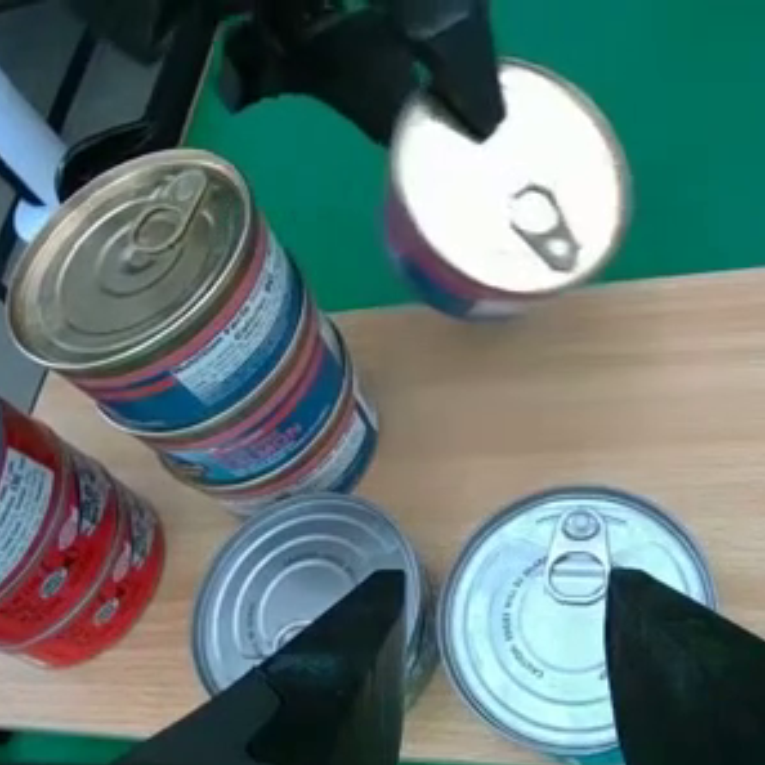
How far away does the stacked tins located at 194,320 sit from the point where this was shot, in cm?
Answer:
about 24.0 centimeters
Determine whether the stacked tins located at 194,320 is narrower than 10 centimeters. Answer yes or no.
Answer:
yes
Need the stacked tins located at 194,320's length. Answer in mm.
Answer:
about 124 millimeters
